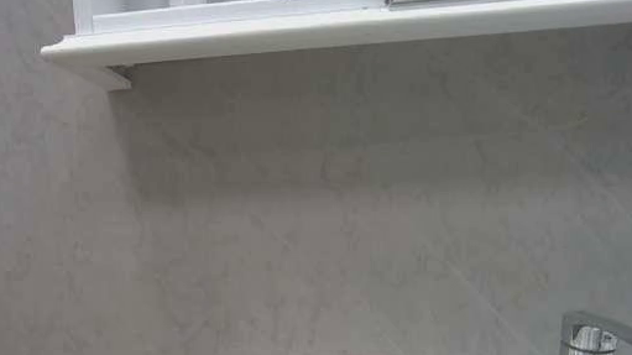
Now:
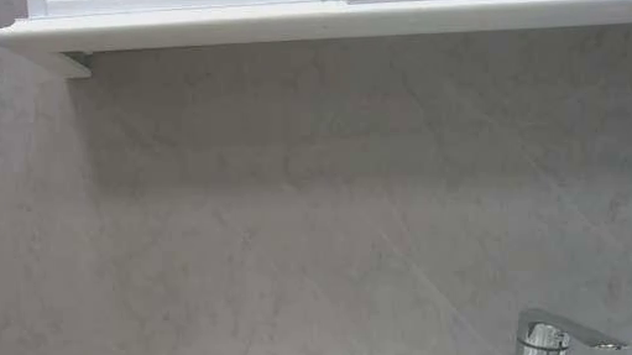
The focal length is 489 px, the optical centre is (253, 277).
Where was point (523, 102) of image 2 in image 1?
[565, 102]
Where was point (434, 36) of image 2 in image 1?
[473, 39]
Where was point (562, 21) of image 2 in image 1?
[608, 20]
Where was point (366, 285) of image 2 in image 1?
[406, 288]
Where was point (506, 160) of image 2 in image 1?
[548, 161]
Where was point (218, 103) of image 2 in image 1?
[256, 111]
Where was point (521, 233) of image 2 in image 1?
[564, 234]
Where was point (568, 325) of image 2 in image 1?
[615, 328]
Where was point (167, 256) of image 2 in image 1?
[207, 262]
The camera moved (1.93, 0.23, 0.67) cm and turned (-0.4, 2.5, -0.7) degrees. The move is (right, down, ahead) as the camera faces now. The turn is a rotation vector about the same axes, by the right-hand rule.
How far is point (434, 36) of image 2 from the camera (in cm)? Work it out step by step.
Match in image 1: (473, 39)
Lens distortion: small
Without the rotation = (473, 39) rotated by (0.4, -2.5, 0.7) degrees = (451, 42)
Shift in x = 451 − 434 = 17 px
Pixels from centre = 451 − 253 = 198 px
Depth = (focal length × move right − pixels from centre × move ahead) / shift = (489 × 1.93 − 198 × 0.67) / 17 = (943.77 − 132.66) / 17 = 811.11 / 17 = 47.7 cm
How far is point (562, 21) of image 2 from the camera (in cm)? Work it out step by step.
Match in image 1: (608, 20)
Lens distortion: small
Without the rotation = (608, 20) rotated by (0.4, -2.5, 0.7) degrees = (581, 28)
Shift in x = 581 − 562 = 19 px
Pixels from centre = 581 − 253 = 328 px
Depth = (focal length × move right − pixels from centre × move ahead) / shift = (489 × 1.93 − 328 × 0.67) / 19 = (943.77 − 219.76) / 19 = 724.01 / 19 = 38.1 cm
